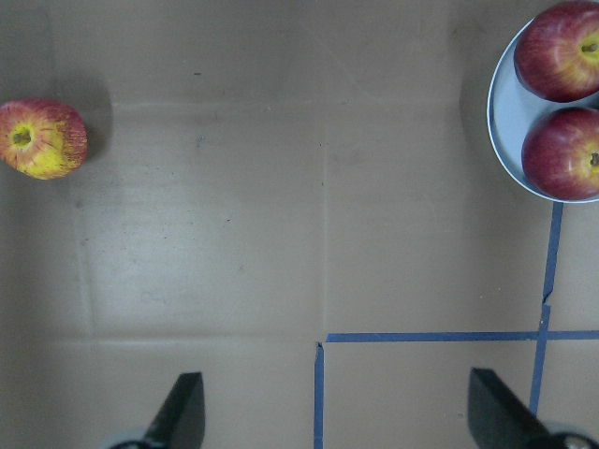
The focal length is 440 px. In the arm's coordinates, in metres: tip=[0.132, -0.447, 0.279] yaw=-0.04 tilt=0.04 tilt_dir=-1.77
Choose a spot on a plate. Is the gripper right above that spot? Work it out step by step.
Plate: pixel (515, 108)
Where the gripper would land: (315, 241)
Gap right in the image: about 0.187 m
Gap up in the image: about 0.124 m
Image right, in the arm's axes = (cos(yaw), sin(yaw)) = (cos(-0.04), sin(-0.04)) = (0.999, -0.040)
Image up, in the arm's axes = (-sin(yaw), cos(yaw)) = (0.040, 0.999)
Move = gap right * image right + gap up * image up = 0.187 * (0.999, -0.040) + 0.124 * (0.040, 0.999) = (0.192, 0.116) m
New position = tip + move = (0.132, -0.447) + (0.192, 0.116) = (0.324, -0.331) m
Length of the move = sqrt(0.192^2 + 0.116^2) = 0.224 m
Lined up (within 0.02 m)? 0.224 >= 0.02, so no
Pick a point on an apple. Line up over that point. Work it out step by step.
Apple: pixel (42, 131)
Where the gripper would land: (315, 241)
Gap right in the image: about -0.223 m
Gap up in the image: about 0.109 m
Image right, in the arm's axes = (cos(yaw), sin(yaw)) = (cos(-0.04), sin(-0.04)) = (0.999, -0.040)
Image up, in the arm's axes = (-sin(yaw), cos(yaw)) = (0.040, 0.999)
Move = gap right * image right + gap up * image up = -0.223 * (0.999, -0.040) + 0.109 * (0.040, 0.999) = (-0.218, 0.118) m
New position = tip + move = (0.132, -0.447) + (-0.218, 0.118) = (-0.086, -0.329) m
Length of the move = sqrt((-0.218)^2 + 0.118^2) = 0.248 m
Already lined up (within 0.02 m)? 0.248 >= 0.02, so no
